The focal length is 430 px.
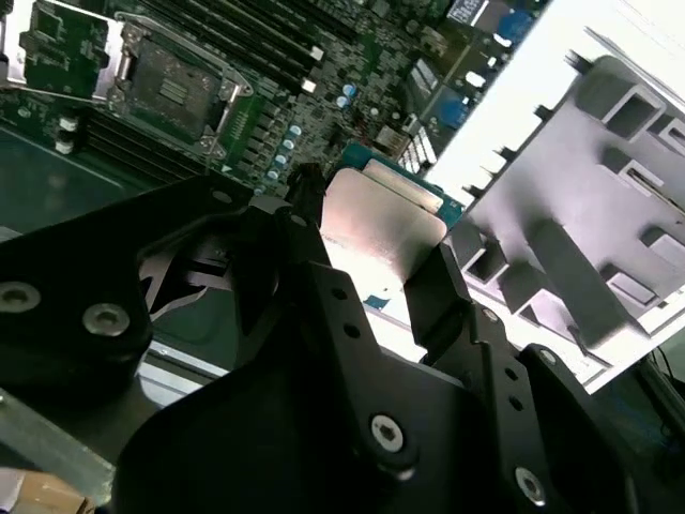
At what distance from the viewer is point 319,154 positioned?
0.335 metres

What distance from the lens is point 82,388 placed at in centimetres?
6.1

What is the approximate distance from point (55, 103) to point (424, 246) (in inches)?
12.76

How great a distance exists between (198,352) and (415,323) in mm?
163

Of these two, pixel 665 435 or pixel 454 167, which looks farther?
pixel 665 435

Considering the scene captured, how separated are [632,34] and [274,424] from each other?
360 mm

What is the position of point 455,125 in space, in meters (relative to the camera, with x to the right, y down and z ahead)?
(0.054, -0.060, 0.199)

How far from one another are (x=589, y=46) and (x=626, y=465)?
31.3 cm

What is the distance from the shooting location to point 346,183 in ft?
0.457

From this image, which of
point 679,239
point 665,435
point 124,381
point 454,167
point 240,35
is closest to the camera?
point 124,381

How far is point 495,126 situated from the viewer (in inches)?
6.62

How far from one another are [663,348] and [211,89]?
159.1 centimetres

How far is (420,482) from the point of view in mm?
65

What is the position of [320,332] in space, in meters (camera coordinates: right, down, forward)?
(-0.004, 0.014, 0.078)

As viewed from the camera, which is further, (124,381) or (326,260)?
(326,260)

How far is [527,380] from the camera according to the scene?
0.096 meters

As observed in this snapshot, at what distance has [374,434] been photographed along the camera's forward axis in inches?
2.47

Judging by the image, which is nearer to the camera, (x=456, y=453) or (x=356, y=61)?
(x=456, y=453)

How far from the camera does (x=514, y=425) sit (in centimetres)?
8.0

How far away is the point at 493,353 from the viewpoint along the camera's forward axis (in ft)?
0.327

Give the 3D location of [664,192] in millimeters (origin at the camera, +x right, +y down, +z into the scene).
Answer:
(269, -51, 348)

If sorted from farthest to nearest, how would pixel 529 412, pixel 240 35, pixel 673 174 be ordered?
pixel 673 174
pixel 240 35
pixel 529 412

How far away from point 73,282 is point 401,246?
10.7cm
